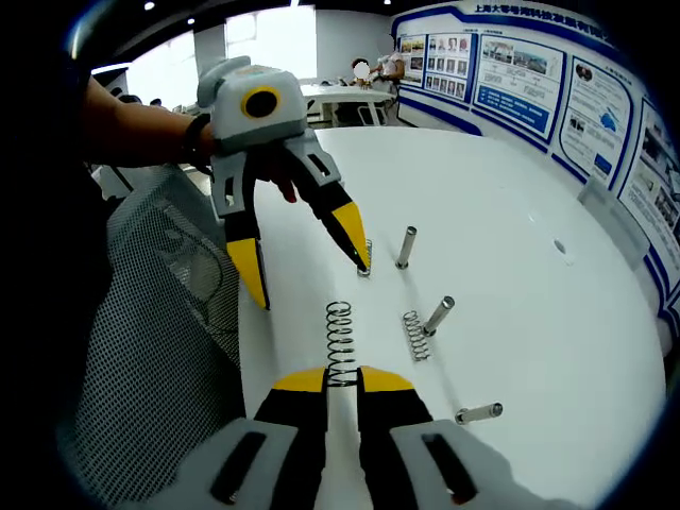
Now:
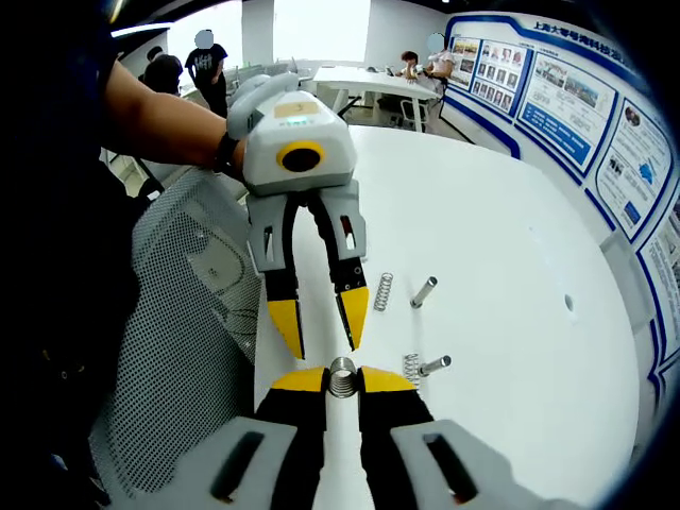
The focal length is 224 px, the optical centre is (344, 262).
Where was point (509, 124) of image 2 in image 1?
[466, 111]
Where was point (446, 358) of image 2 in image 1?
[448, 299]
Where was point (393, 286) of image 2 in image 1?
[374, 250]
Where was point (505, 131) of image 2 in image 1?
[463, 118]
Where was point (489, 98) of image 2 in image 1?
[442, 90]
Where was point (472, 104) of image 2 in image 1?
[427, 99]
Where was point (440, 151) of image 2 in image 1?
[400, 138]
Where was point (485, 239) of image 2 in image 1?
[459, 201]
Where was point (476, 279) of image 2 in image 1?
[459, 235]
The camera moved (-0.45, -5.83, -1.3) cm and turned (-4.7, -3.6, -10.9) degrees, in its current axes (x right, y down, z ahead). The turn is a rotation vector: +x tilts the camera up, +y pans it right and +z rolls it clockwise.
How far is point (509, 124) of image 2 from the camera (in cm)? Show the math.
Same point in image 1: (466, 111)
Lens distortion: too large to triangulate
Estimated depth: about 179.4 cm
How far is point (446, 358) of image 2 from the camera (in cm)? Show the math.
Same point in image 1: (448, 299)
Lens distortion: too large to triangulate
Estimated depth: about 18.6 cm
